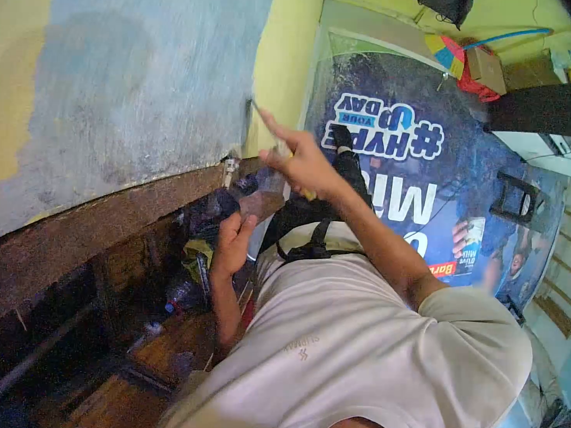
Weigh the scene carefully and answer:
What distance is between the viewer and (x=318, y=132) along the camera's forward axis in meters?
1.411

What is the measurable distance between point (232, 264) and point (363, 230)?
0.731ft

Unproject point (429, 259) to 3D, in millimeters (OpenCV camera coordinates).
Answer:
(1127, 344, 1574)

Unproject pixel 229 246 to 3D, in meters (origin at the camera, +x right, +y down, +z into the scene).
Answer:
(-0.092, 0.055, 0.386)

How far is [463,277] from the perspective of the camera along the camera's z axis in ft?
5.293

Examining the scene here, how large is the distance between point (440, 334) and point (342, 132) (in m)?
1.388

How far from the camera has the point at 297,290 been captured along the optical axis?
0.330 metres

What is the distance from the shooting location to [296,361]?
0.676 feet

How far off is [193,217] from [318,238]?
1369mm

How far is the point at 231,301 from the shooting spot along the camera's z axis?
0.392m

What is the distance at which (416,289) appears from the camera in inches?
14.22

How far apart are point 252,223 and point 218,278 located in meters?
0.111

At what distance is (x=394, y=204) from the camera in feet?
4.893

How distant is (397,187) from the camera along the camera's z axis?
1.449 metres

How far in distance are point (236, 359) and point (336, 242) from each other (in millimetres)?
293

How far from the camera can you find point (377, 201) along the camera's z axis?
1.504 metres

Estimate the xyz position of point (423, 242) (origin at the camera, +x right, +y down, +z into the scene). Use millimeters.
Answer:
(1037, 205, 1554)
